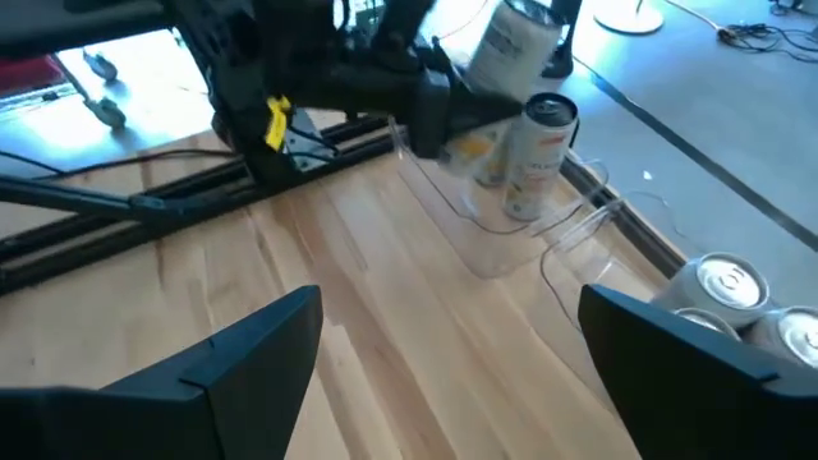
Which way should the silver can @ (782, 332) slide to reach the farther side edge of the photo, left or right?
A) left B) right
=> A
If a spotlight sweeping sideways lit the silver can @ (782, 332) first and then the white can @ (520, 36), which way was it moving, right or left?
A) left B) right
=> A
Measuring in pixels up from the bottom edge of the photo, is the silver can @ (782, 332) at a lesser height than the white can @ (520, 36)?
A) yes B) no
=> A
